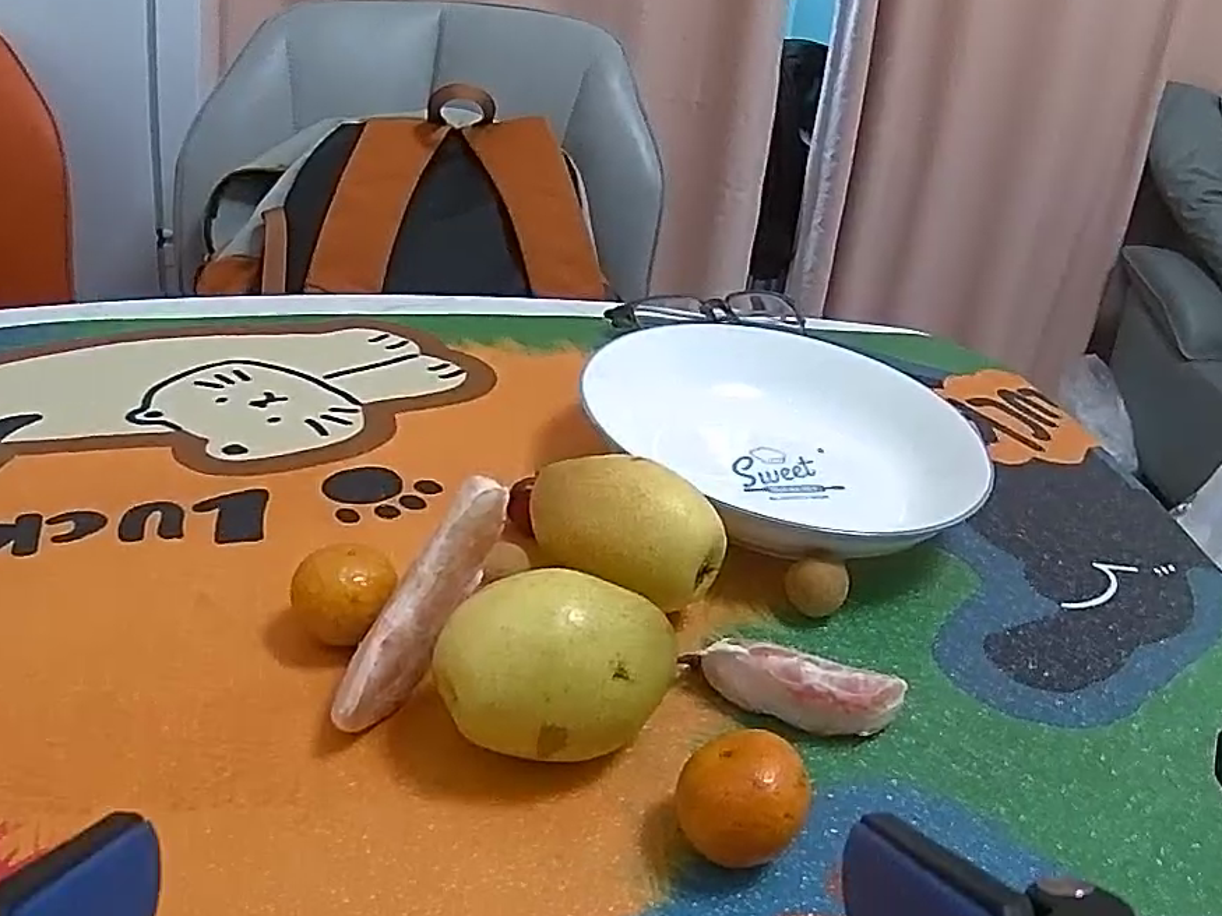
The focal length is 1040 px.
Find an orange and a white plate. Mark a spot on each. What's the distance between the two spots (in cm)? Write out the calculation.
Orange: pixel (743, 788), depth: about 29.8 cm
White plate: pixel (813, 447), depth: about 52.6 cm
Offset across the image: about 15.9 cm
Depth offset = 52.6 - 29.8 = 22.8 cm
Straight-line distance = sqrt(offset across the image^2 + depth offset^2) = sqrt(15.9^2 + 22.8^2) = 27.8 cm
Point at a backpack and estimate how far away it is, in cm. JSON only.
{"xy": [433, 201], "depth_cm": 87.0}
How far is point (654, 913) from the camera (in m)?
0.297
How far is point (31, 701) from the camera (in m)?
0.342
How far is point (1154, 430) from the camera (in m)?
1.813
